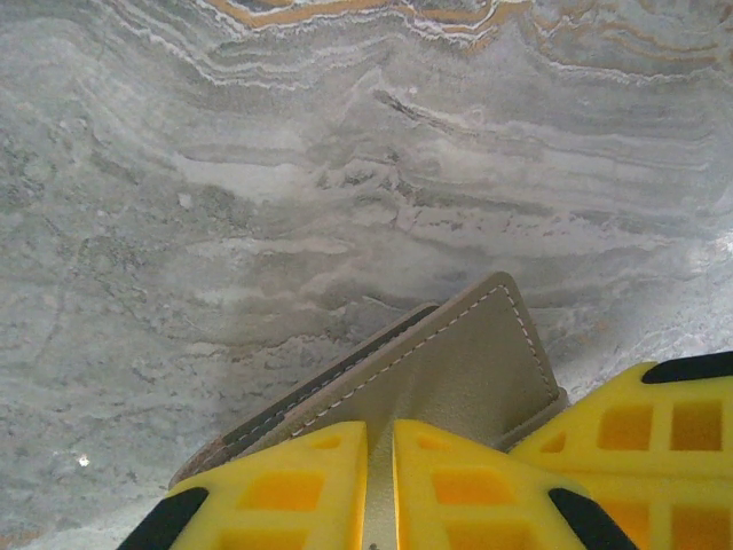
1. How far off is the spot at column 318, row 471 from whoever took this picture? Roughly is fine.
Around 0.07m
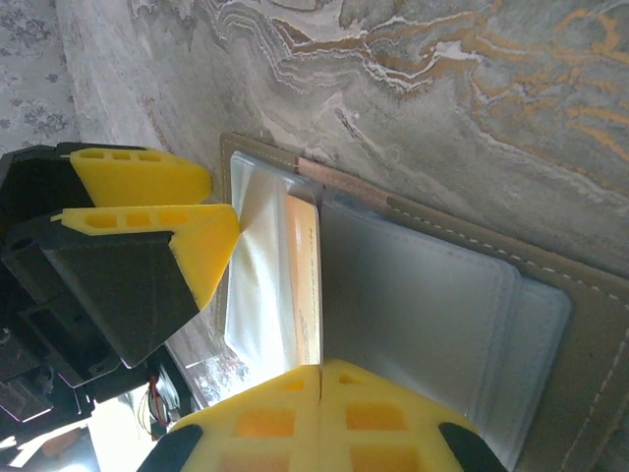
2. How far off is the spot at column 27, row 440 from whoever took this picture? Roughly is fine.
Around 0.32m
